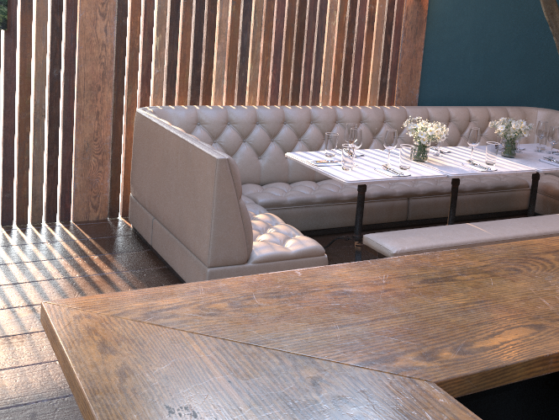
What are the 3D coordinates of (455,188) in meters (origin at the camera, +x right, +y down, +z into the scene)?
(1.27, -0.16, 5.34)

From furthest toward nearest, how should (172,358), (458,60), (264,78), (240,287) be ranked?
(458,60)
(264,78)
(240,287)
(172,358)

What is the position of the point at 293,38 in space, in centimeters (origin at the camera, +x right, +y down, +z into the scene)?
(11, -137, 586)

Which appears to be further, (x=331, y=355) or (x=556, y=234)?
(x=556, y=234)

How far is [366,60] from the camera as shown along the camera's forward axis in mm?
6227

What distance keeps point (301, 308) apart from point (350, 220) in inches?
151

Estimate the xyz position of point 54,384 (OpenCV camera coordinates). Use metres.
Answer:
(-0.96, 0.74, 3.37)

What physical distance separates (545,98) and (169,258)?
458 cm

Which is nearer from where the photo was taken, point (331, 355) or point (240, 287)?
point (331, 355)

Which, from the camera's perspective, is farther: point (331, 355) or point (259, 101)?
point (259, 101)

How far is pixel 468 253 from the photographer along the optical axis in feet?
7.46

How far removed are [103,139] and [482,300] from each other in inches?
157

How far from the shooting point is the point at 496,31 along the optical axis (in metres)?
6.85

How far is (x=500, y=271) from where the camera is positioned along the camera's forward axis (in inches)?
84.3

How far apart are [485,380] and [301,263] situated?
9.15 feet

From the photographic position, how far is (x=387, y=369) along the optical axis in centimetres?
155

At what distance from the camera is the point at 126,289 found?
14.4 feet

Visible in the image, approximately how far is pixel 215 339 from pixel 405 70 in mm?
5188

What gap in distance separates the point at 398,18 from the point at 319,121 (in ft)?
4.02

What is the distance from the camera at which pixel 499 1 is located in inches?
266

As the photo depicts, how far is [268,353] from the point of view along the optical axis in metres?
1.58

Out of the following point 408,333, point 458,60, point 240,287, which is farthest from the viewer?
point 458,60

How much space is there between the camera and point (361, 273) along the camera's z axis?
2.05 meters
